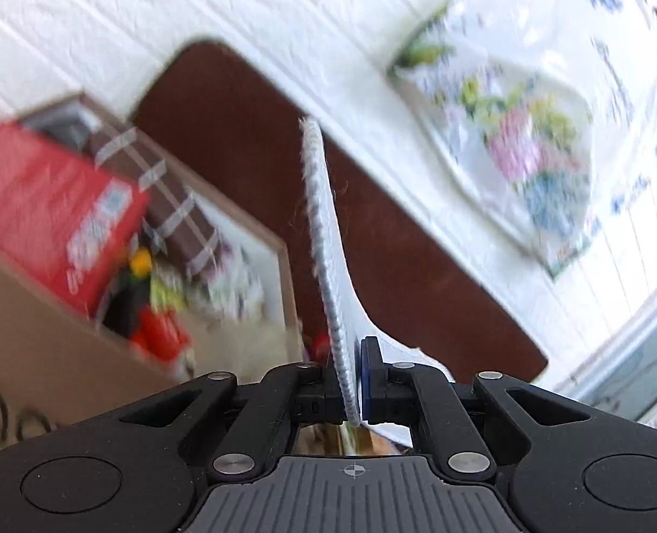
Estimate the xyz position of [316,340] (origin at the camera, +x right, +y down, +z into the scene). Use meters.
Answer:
(-0.018, 0.106, 0.566)

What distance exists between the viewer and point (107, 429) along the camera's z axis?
0.066 metres

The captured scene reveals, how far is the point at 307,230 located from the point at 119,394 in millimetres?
313

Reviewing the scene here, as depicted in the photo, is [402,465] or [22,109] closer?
[402,465]

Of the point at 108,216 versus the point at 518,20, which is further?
the point at 518,20

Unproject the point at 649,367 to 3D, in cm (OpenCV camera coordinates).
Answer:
(108.6, 36.0, 100.6)

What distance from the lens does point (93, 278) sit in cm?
19.0

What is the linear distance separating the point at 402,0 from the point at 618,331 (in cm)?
95.3

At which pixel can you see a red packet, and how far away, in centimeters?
(40, 209), 18.9 centimeters

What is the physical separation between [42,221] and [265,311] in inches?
9.56

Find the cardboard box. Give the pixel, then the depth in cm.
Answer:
[40, 332], 17.8 cm

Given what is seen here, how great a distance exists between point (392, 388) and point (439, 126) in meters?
0.403

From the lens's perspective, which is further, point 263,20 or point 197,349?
point 263,20

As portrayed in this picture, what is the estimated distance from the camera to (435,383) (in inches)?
3.69

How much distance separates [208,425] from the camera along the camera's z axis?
0.252ft

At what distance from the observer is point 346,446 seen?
1.381 feet

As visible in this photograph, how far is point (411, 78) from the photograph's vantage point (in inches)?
14.72

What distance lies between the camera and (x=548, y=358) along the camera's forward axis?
0.806 m

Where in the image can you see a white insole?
(329, 263)

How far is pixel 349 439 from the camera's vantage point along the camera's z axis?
0.430m
